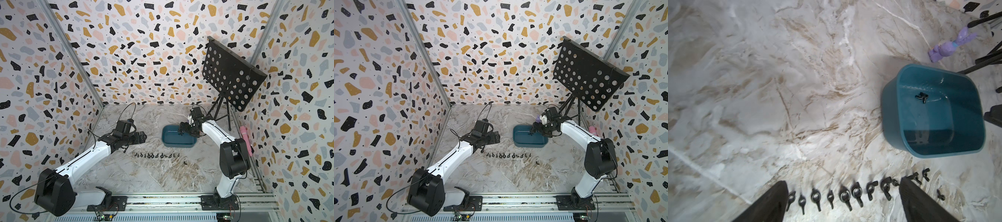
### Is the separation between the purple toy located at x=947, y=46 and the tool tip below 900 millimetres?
Yes.

